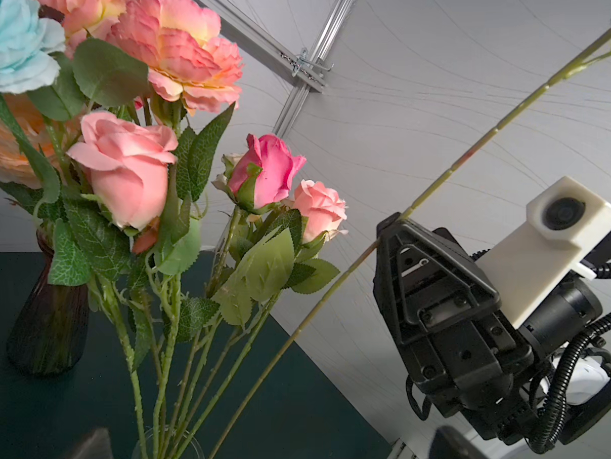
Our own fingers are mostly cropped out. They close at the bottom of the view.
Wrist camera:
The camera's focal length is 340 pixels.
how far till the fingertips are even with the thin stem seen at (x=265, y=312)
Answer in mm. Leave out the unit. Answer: 213
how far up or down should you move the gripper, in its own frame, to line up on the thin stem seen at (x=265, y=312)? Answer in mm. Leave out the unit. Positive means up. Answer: -107
